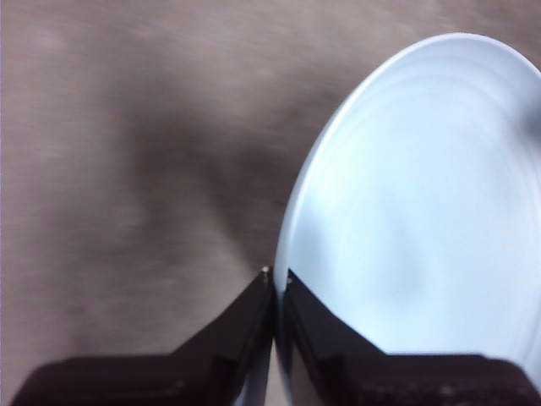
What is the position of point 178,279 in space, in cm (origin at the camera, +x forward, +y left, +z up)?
(25.5, 6.5, -5.0)

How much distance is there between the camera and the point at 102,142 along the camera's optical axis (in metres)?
0.273

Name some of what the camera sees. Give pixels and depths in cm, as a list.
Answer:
- plate [415, 211]: 18.4 cm

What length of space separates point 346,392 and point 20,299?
0.256 metres

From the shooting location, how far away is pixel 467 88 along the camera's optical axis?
180 millimetres

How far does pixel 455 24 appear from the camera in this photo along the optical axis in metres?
0.342

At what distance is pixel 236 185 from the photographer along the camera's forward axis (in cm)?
27.5

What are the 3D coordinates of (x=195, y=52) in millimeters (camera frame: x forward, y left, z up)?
(302, 64, 119)

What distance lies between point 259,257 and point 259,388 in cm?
16.5

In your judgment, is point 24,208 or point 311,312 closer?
point 311,312

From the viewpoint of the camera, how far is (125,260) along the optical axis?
25.5 cm

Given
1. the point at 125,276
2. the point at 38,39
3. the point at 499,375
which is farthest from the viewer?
the point at 38,39

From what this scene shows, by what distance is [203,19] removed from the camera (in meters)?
0.310

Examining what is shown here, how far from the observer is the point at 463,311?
200 mm

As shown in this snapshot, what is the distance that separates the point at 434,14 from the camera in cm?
34.2

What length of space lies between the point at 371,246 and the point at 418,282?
0.035 metres

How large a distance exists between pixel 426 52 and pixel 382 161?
0.047 m

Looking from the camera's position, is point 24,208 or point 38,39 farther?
point 38,39
